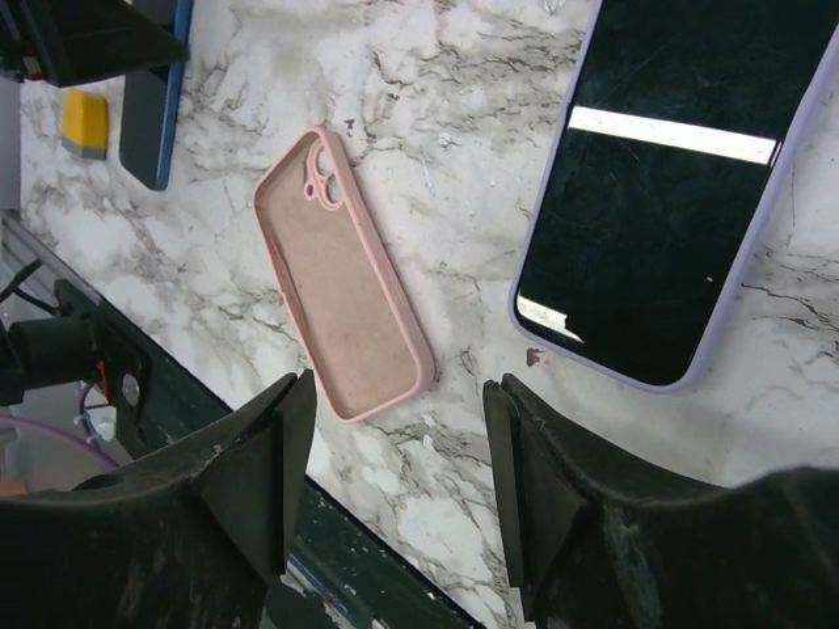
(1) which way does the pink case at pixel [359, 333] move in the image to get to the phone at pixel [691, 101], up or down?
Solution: up
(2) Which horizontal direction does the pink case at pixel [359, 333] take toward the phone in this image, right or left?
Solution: right
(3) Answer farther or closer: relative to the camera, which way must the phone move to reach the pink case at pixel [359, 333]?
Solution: farther
